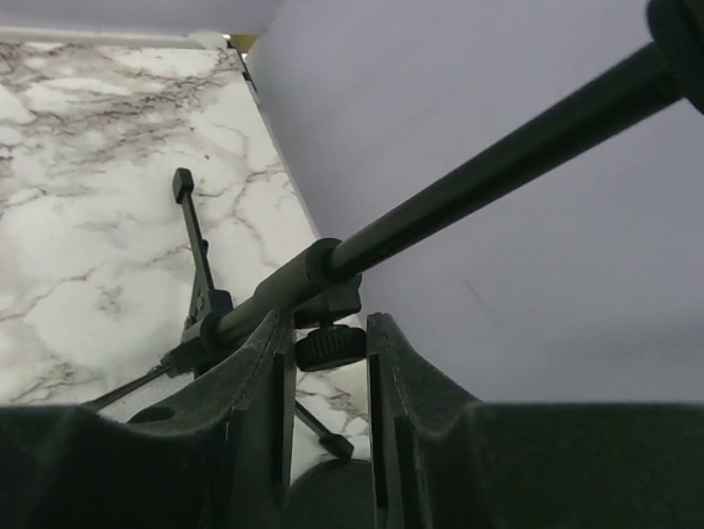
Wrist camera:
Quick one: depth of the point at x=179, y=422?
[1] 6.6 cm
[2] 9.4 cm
1
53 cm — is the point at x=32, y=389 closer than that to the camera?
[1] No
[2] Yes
2
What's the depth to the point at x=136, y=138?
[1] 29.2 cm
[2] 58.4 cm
1
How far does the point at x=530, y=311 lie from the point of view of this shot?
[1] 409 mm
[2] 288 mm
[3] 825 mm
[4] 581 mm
2
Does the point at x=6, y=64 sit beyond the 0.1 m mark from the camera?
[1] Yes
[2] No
1
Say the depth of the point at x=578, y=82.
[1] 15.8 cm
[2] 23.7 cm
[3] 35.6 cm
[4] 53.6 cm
2
